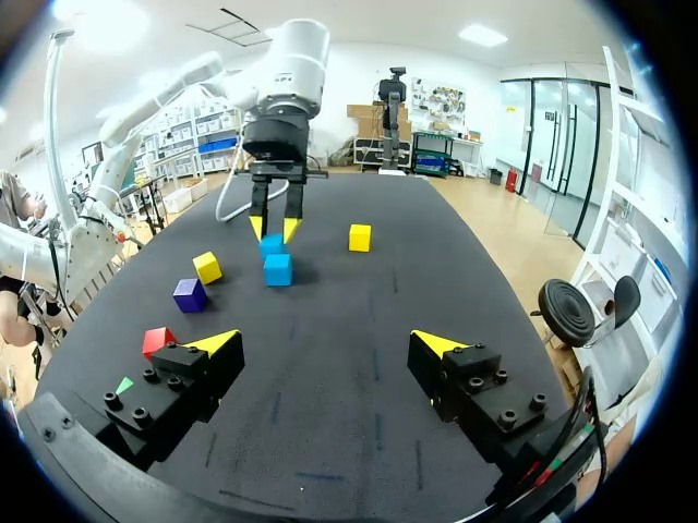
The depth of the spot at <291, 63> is 0.24 m.
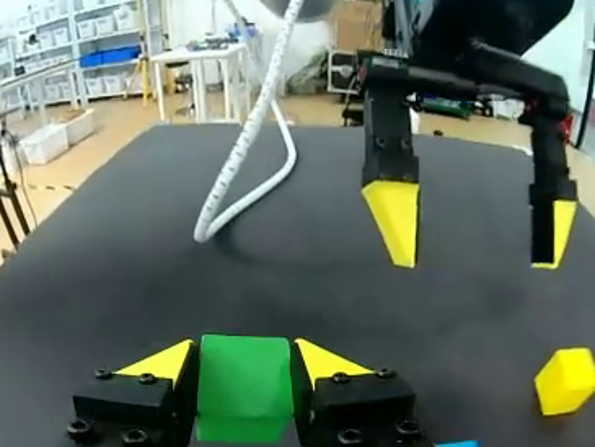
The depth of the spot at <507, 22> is 0.12 m.
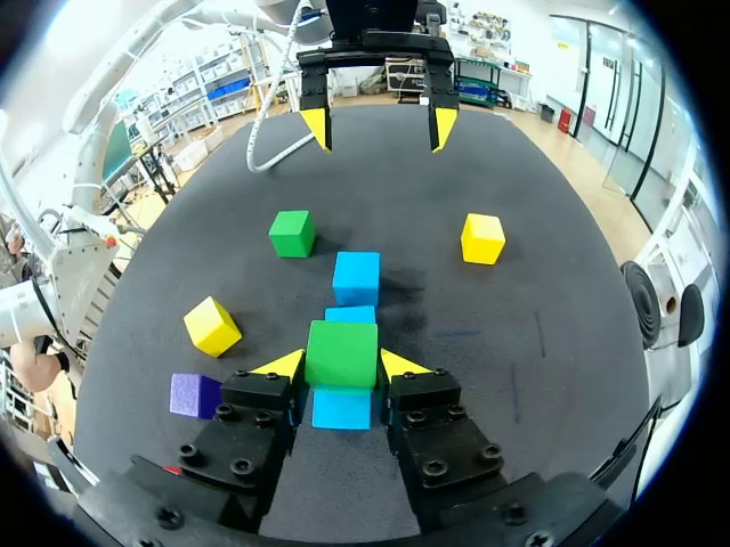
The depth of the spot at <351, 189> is 0.27 m.
